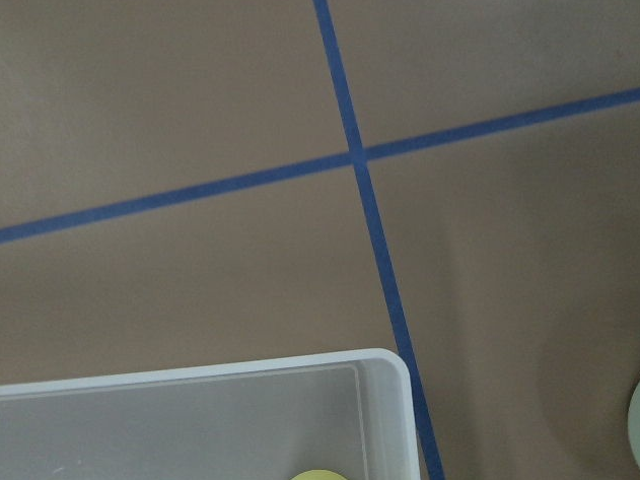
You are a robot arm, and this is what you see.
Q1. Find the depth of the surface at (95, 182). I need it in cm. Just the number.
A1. 32.7

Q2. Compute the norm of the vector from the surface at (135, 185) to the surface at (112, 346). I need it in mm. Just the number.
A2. 110

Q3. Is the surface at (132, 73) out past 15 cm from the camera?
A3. Yes

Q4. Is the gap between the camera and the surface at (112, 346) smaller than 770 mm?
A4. Yes

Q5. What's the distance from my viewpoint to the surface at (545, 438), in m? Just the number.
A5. 0.305

